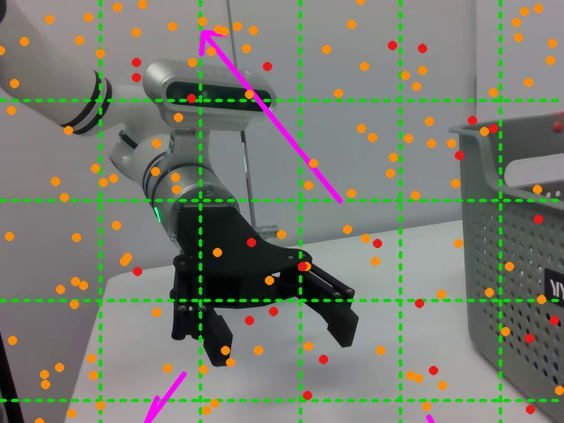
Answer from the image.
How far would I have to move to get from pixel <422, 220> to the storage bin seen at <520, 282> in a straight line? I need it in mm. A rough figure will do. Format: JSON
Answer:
{"answer_mm": 512}
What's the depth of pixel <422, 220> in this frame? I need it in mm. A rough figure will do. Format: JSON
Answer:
{"answer_mm": 889}
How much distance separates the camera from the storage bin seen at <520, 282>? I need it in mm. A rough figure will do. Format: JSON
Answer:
{"answer_mm": 382}
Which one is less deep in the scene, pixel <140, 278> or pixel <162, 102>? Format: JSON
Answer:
{"answer": "pixel <162, 102>"}
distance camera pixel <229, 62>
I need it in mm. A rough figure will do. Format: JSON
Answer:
{"answer_mm": 806}
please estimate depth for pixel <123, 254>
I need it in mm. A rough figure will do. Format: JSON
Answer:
{"answer_mm": 841}
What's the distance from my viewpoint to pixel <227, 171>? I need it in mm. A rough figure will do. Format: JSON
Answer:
{"answer_mm": 841}
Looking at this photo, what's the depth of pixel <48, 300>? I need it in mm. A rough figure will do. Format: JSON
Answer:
{"answer_mm": 827}
